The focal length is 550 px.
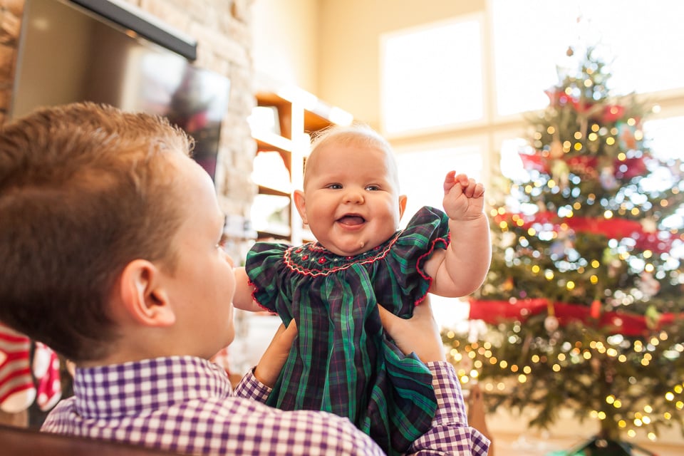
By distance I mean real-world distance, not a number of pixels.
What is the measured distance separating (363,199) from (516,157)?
13.3 ft

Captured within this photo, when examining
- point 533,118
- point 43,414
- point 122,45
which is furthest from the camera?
point 533,118

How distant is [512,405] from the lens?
10.5 feet

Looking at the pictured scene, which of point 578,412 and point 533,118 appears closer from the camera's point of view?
point 578,412

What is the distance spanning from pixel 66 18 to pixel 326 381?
8.04 feet

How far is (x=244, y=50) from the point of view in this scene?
395 centimetres

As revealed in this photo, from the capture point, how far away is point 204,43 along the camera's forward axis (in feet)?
11.6

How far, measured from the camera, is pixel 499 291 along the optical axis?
3.34 metres

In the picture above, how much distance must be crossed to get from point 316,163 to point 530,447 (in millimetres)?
3407

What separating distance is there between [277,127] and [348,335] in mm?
4299

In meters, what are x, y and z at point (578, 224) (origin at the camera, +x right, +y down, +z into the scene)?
(1.37, -0.02, 3.19)

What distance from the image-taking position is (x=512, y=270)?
3.22m

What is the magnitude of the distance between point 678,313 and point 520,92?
2853 mm

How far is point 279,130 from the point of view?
200 inches

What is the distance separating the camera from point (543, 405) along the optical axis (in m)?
3.20

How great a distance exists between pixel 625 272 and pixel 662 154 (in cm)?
83

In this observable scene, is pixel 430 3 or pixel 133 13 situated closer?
pixel 133 13

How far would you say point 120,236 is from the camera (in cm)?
54

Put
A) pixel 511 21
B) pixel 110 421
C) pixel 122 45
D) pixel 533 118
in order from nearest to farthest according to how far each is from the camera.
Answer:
1. pixel 110 421
2. pixel 122 45
3. pixel 533 118
4. pixel 511 21

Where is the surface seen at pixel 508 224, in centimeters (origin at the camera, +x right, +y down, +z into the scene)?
(103, -2, 339)

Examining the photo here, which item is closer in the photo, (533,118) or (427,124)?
(533,118)

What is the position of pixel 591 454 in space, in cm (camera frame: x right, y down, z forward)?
(142, 129, 312)

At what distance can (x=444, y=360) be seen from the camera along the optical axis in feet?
3.25
